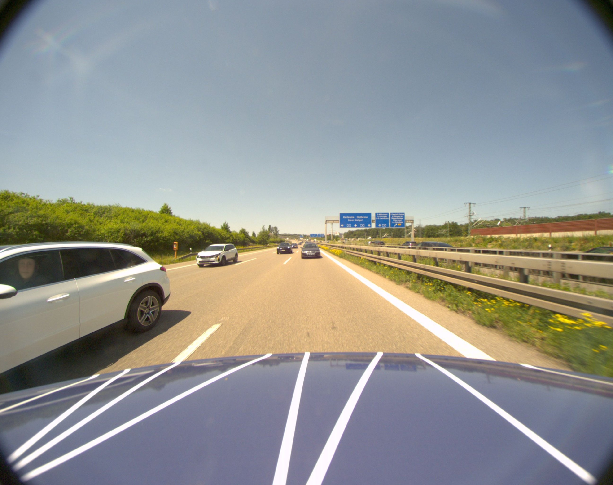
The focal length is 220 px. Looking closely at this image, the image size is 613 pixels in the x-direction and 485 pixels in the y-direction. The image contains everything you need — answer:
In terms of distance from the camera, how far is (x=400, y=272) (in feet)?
29.6

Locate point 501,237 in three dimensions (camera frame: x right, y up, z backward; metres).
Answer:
(35.33, 1.31, -39.16)

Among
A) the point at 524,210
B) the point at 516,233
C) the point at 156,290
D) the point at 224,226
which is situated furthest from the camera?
the point at 524,210

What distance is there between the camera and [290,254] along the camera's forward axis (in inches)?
1088

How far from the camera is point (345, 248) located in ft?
73.8

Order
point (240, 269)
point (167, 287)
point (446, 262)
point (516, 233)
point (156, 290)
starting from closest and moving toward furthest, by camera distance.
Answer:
point (156, 290)
point (167, 287)
point (446, 262)
point (240, 269)
point (516, 233)

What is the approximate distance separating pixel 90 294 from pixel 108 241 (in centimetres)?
2655

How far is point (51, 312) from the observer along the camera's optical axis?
2523 millimetres

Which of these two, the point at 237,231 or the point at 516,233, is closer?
the point at 516,233

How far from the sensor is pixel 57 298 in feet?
8.65

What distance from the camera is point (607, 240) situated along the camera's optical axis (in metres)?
25.7

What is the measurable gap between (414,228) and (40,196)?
69505 millimetres

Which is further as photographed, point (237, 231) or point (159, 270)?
point (237, 231)

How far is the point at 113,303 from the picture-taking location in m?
3.28

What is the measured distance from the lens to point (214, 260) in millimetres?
15123

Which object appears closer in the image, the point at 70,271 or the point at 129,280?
the point at 70,271

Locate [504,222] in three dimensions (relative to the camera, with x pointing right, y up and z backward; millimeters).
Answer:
(61886, 6974, -67775)

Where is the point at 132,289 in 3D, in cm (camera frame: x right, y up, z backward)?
(-295, -75, -362)

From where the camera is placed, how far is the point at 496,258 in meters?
7.00

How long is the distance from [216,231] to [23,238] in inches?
1304

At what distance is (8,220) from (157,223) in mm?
15542

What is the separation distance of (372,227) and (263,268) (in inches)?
1998

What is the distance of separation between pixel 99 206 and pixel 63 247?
1002 cm
